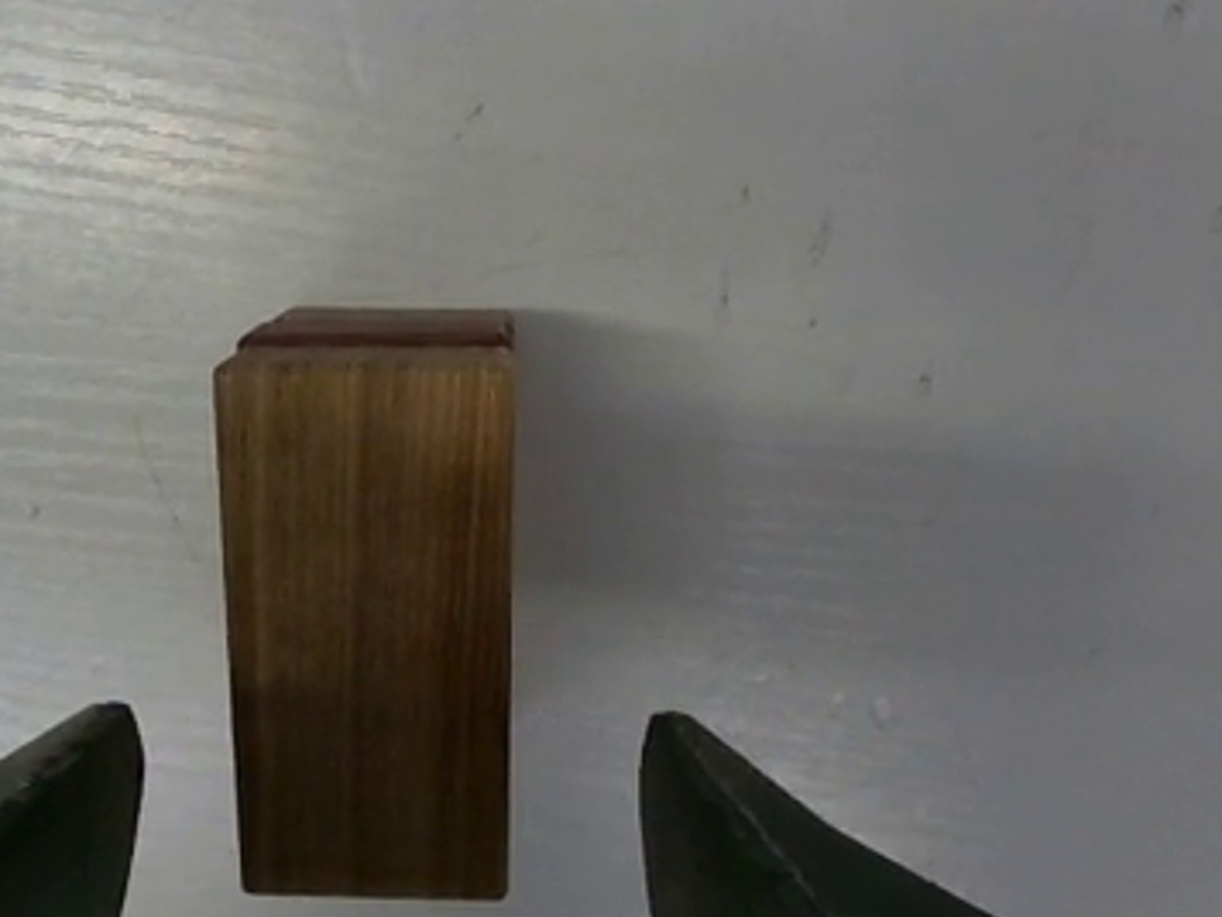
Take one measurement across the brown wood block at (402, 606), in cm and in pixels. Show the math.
Actual size: about 2.9 cm
Edge pixels: (228, 606), (509, 606)
Size in the image = 509 - 228 = 281 px
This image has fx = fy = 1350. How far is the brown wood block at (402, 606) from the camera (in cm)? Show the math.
Depth = focal length * actual size / size in the image = 1350 * 2.9 / 281 = 13.9 cm
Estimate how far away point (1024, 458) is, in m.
0.176
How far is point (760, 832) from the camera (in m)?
0.104
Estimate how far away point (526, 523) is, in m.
0.182
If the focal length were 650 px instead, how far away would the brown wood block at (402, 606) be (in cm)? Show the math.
Depth = focal length * actual size / size in the image = 650 * 2.9 / 281 = 6.7 cm
